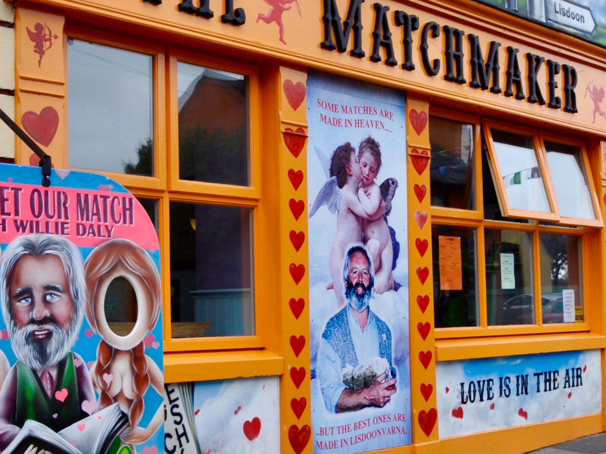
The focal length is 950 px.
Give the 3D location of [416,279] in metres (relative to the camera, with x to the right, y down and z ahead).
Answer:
(0.89, 0.41, 7.32)

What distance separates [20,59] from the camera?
5198 mm

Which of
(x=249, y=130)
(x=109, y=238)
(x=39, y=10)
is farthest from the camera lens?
(x=249, y=130)

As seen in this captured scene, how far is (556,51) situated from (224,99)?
12.7 feet

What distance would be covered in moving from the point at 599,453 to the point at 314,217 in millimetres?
3692

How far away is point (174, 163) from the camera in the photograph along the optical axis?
19.5 ft

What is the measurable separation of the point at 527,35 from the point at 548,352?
9.41 ft

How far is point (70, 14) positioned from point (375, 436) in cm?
351

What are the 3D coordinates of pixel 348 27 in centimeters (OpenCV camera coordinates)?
(34, -141, 689)

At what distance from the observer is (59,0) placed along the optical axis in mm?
5307

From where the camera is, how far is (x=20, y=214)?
13.0 ft

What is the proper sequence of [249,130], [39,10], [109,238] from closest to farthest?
[109,238] < [39,10] < [249,130]

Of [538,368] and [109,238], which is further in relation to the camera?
[538,368]

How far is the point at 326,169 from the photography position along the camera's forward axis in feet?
22.1

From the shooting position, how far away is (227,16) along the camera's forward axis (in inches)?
240

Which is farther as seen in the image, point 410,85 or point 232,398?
point 410,85

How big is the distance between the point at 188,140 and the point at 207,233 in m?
0.59

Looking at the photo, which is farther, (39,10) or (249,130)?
(249,130)

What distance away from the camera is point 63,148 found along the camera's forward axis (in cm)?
532

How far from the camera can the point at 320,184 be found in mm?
6665

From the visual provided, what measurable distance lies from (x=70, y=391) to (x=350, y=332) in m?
3.03

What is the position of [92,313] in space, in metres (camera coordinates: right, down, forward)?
(-0.90, 0.38, 4.15)

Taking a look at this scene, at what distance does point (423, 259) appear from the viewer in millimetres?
7397
